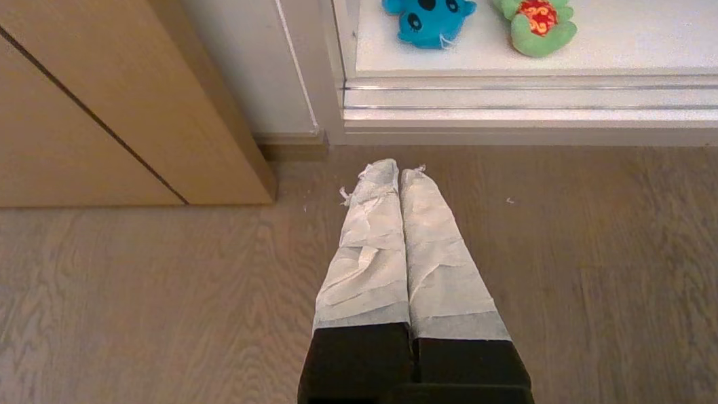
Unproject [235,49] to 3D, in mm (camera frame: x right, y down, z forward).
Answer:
(-172, -212, 605)

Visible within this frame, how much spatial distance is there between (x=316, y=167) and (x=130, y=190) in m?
0.333

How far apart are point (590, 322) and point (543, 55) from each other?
47.1cm

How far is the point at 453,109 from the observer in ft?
2.623

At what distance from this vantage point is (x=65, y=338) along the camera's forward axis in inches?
29.82

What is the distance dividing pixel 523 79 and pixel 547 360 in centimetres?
48.7

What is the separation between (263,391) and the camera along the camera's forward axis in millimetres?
698

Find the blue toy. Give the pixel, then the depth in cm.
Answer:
[428, 7], 79.4 cm

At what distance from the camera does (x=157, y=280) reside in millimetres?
787

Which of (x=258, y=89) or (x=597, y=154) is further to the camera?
(x=597, y=154)

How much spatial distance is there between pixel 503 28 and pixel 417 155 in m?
0.295

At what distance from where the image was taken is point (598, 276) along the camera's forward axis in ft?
2.402

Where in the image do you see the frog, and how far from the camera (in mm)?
[534,10], 763 mm

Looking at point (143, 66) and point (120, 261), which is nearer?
point (143, 66)

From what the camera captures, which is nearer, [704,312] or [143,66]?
[143,66]

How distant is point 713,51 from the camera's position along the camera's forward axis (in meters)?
0.790

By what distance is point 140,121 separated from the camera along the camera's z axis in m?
0.550

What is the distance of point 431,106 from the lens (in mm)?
803

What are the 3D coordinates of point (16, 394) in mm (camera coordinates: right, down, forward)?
(-577, 324, 728)
